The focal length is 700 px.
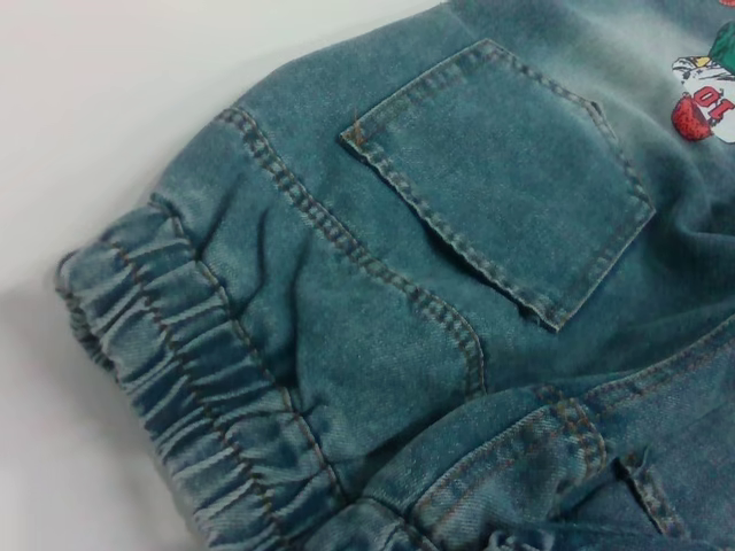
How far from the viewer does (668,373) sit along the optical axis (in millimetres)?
268

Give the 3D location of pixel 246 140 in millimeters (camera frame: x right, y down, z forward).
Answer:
(-44, -53, 269)

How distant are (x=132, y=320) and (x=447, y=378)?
0.110 metres

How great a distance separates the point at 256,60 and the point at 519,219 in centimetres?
13.7

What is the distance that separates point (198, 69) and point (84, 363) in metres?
0.135

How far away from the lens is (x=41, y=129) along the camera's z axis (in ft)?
0.866

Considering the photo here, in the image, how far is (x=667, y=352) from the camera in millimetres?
280

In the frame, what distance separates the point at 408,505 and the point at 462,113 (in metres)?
0.185

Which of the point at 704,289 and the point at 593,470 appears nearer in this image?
the point at 593,470

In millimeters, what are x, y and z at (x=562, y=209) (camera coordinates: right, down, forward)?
(94, -32, 326)

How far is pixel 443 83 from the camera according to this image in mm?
329

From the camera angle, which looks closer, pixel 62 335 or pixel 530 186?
pixel 62 335

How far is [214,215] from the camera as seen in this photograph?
248 millimetres

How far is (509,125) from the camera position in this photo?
33.5cm

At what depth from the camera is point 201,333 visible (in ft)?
0.755

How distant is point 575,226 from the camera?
323 millimetres

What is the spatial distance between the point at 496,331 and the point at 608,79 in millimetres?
187

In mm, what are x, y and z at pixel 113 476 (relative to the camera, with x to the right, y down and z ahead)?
(-78, 63, 224)

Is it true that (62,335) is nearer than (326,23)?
Yes

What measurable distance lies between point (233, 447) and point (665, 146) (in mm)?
277

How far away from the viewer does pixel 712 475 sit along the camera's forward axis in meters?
0.284
